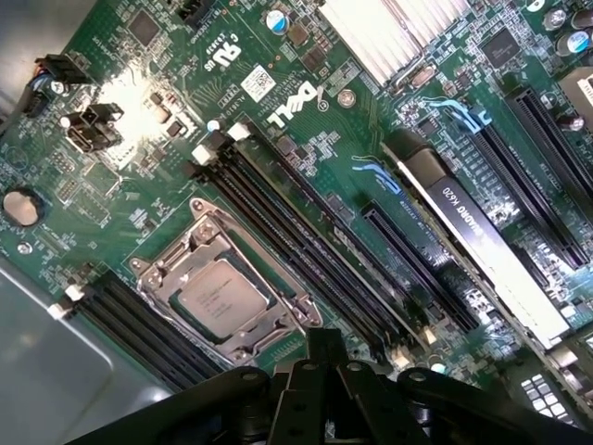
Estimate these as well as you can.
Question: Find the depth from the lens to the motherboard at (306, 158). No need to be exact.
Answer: 182 millimeters, roughly.

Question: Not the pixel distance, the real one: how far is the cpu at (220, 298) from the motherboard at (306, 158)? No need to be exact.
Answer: My estimate is 93 millimeters.

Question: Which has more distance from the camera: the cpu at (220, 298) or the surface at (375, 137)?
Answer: That would be the cpu at (220, 298).

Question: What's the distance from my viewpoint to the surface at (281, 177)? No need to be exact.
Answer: About 168 millimeters from the camera.

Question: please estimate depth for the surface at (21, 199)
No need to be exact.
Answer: That's 201 millimeters.

